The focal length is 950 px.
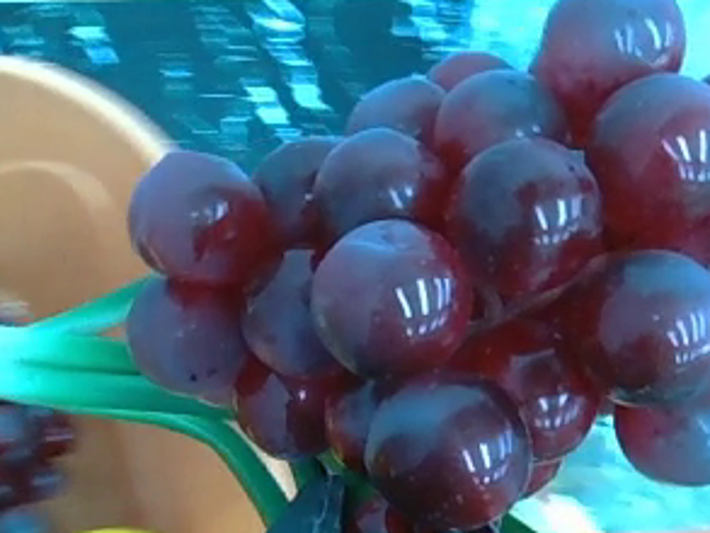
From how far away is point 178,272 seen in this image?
0.473 feet

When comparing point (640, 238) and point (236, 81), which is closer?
point (640, 238)

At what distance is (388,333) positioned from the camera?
0.119 metres

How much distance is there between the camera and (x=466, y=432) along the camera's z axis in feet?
0.371

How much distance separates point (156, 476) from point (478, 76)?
294 mm

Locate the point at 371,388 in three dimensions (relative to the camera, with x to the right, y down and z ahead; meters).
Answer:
(0.002, 0.017, 0.128)

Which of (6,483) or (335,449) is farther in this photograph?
(6,483)

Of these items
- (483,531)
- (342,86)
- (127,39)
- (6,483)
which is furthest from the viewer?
(342,86)

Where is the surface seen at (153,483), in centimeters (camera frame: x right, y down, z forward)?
(-8.6, 9.3, 40.0)

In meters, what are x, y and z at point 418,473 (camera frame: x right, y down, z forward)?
(0.008, 0.025, 0.113)

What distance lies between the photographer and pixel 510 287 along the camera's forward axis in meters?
0.129

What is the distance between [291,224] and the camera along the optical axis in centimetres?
14.7

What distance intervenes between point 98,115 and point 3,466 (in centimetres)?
14.3

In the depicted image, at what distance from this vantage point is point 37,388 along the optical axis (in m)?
0.161

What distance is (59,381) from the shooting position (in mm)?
161

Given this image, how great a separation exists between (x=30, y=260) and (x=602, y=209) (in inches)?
13.37

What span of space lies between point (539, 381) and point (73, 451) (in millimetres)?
339

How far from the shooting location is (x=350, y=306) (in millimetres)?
121

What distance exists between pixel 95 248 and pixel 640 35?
0.996ft

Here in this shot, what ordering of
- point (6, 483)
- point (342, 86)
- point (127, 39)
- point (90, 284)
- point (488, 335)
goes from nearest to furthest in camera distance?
point (488, 335) → point (6, 483) → point (90, 284) → point (127, 39) → point (342, 86)

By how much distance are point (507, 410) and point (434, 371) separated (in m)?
0.011

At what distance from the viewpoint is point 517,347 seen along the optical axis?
5.19 inches

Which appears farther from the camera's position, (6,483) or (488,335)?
(6,483)
